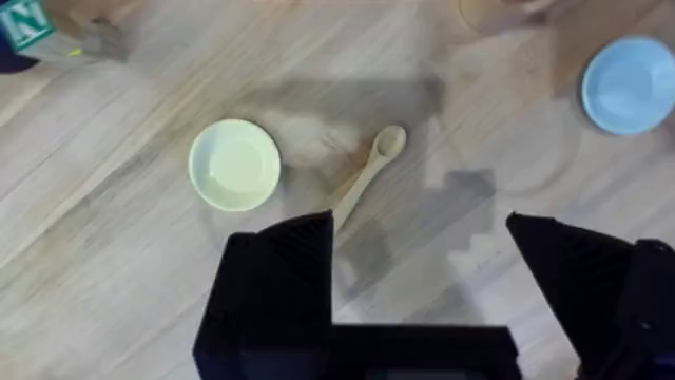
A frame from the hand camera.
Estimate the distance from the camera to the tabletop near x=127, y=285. 362 mm
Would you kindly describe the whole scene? The camera looks down at a pale wood-grain surface with a few small items on it, including two round dishes and a beige utensil. The black fingers of a gripper reach in from the bottom, and a partly visible item with a green label sits in the top left corner.
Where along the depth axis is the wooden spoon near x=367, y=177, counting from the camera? 338 mm
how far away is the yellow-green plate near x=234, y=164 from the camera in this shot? 340 mm
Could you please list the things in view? Pale green dish, blue dish, spoon, green-labelled item, tabletop, black gripper
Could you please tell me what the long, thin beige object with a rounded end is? It is a spoon.
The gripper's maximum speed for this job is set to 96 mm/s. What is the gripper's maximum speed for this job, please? 96 mm/s
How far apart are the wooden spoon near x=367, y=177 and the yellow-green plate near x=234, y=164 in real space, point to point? 118 mm
